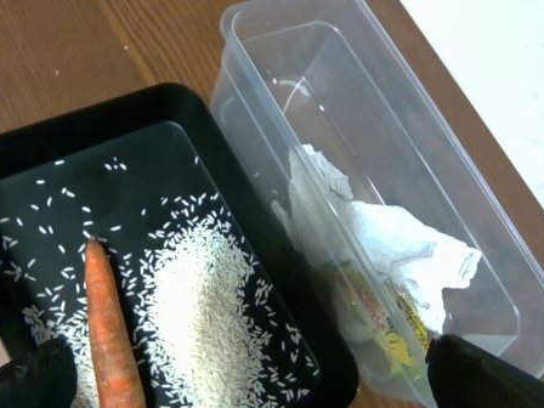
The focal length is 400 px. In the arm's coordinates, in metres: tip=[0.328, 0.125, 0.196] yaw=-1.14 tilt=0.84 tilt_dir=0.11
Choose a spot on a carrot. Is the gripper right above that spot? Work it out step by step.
Carrot: pixel (120, 392)
Spot straight below the gripper: (150, 354)
Offset right in the picture ≈ -0.019 m
Offset up in the picture ≈ -0.022 m
Picture right, in the arm's axes = (cos(yaw), sin(yaw)) = (cos(-1.14), sin(-1.14)) = (0.418, -0.909)
Picture up, in the arm's axes = (-sin(yaw), cos(yaw)) = (0.909, 0.418)
Move = offset right × picture right + offset up × picture up = -0.019 × (0.418, -0.909) + (-0.022) × (0.909, 0.418) = (-0.028, 0.008) m
New position = tip + move = (0.328, 0.125) + (-0.028, 0.008) = (0.300, 0.133) m
Distance to move = √((-0.028)² + 0.008²) = 0.029 m
Lined up (within 0.02 m)? 0.029 ≥ 0.02, so no
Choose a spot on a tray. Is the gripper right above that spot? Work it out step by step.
Tray: pixel (131, 153)
Spot straight below the gripper: (150, 354)
Offset right in the picture ≈ -0.029 m
Offset up in the picture ≈ 0.153 m
Picture right, in the arm's axes = (cos(yaw), sin(yaw)) = (cos(-1.14), sin(-1.14)) = (0.418, -0.909)
Picture up, in the arm's axes = (-sin(yaw), cos(yaw)) = (0.909, 0.418)
Move = offset right × picture right + offset up × picture up = -0.029 × (0.418, -0.909) + 0.153 × (0.909, 0.418) = (0.127, 0.090) m
New position = tip + move = (0.328, 0.125) + (0.127, 0.090) = (0.455, 0.215) m
Distance to move = √(0.127² + 0.090²) = 0.156 m
Lined up (within 0.02 m)? 0.156 ≥ 0.02, so no
